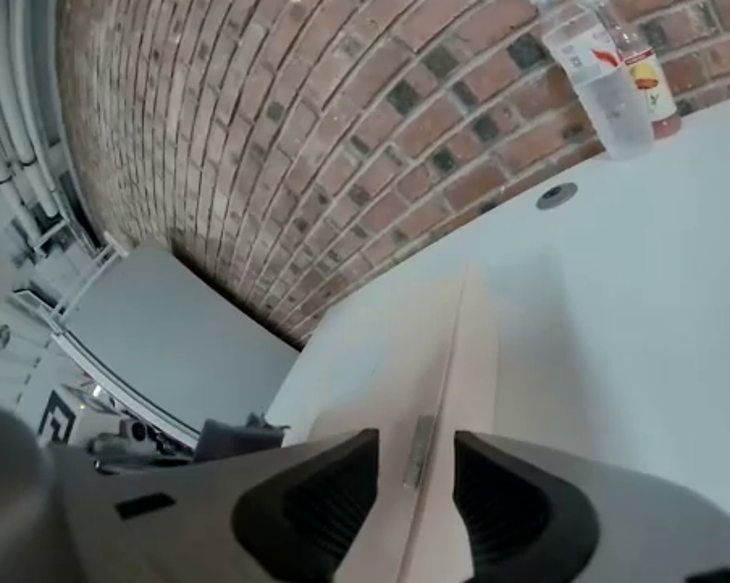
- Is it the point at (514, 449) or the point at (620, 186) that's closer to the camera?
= point at (514, 449)
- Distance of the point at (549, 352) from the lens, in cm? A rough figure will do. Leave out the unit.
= 14
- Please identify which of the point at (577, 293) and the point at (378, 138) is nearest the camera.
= point at (577, 293)
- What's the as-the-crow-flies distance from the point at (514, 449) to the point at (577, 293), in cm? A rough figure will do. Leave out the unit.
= 16
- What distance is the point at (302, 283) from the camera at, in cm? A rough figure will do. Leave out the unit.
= 81
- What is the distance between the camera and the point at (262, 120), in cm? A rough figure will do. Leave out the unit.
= 45
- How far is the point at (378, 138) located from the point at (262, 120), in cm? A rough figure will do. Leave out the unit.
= 26
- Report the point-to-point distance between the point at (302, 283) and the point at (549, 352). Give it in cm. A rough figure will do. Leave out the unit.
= 75
